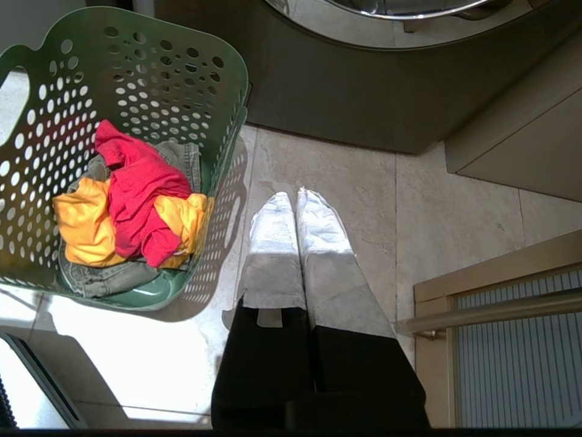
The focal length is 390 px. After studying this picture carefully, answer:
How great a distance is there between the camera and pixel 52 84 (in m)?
0.496

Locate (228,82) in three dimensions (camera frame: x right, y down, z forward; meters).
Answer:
(-0.099, -0.210, 0.598)

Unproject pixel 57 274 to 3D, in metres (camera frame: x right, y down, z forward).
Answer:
(-0.394, 0.093, 0.626)

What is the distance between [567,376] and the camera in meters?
0.511

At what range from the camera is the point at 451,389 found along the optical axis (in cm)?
69.8

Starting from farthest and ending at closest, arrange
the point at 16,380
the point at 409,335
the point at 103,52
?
the point at 409,335 > the point at 103,52 > the point at 16,380

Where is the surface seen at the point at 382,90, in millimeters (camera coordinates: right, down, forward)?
(164, -232, 723)

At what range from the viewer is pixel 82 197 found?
57.9 centimetres

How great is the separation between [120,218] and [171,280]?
16.5cm

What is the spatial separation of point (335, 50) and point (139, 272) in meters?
0.499

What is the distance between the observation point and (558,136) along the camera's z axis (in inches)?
31.04

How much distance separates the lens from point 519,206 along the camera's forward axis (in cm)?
98.8

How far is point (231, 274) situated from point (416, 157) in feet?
1.710

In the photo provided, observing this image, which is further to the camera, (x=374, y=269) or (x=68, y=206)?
(x=374, y=269)

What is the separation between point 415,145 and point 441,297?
0.338 metres

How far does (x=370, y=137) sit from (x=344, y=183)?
114mm

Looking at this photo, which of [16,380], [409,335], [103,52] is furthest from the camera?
[409,335]

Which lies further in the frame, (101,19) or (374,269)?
(374,269)

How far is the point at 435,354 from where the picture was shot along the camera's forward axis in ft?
2.487

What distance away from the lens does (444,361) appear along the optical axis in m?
0.729

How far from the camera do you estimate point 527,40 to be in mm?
610

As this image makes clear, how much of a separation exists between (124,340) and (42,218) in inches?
9.99
